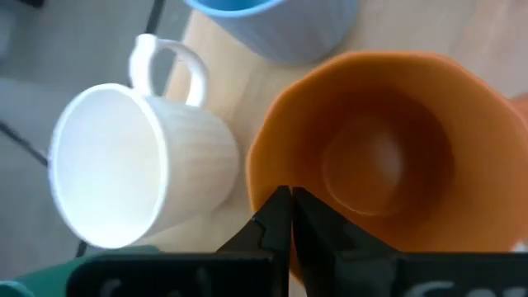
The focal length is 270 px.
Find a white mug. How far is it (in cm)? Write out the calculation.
Location: (143, 169)
Edges: (108, 84), (169, 226)
Size in the image = √((169 − 108)² + (226 − 84)²) = 155 px
True size ≈ 8.0 cm
Distance = focal length × true size / size in the image = 270 × 8.0 / 155 = 13.9 cm
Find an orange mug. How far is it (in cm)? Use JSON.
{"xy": [391, 133], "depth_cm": 14.8}
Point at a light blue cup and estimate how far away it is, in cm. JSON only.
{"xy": [290, 30], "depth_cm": 13.2}
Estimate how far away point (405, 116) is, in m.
0.13
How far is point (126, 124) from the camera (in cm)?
13.4
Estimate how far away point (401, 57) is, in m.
0.09
